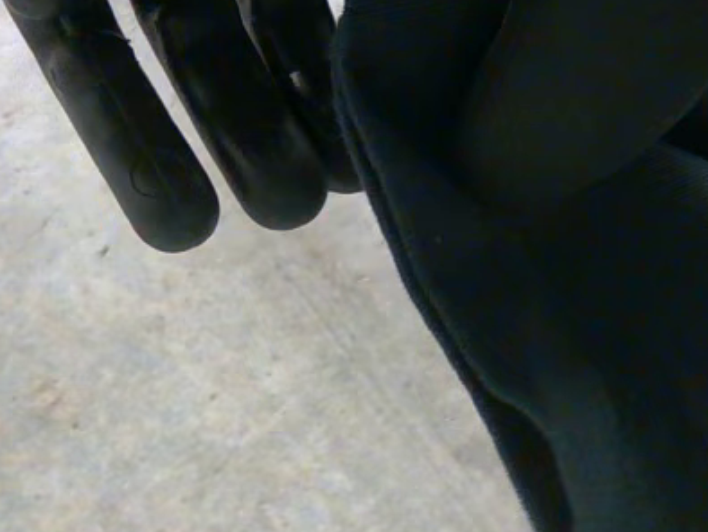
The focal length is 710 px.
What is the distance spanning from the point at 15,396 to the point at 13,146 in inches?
9.06

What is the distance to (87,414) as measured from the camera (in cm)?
64.2

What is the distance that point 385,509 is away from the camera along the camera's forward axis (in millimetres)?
694

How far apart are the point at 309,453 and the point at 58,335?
258mm

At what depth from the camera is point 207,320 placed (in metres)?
0.68

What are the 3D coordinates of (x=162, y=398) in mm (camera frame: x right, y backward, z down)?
(-177, -659, 122)

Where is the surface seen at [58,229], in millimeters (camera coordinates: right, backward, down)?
(-276, -657, -35)

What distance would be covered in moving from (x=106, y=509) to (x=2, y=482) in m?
0.09

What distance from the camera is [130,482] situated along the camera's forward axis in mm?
643

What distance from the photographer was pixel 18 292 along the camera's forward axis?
642 millimetres

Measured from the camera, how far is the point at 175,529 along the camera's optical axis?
0.65 meters

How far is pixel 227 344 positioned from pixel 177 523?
6.57 inches

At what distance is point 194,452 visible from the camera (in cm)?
66.0

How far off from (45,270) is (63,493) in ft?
0.65

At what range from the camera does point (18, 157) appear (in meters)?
0.66

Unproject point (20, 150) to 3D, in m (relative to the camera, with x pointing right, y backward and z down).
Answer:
(-0.313, -0.658, -0.109)

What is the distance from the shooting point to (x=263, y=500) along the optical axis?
66.8 centimetres

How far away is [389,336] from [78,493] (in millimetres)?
320
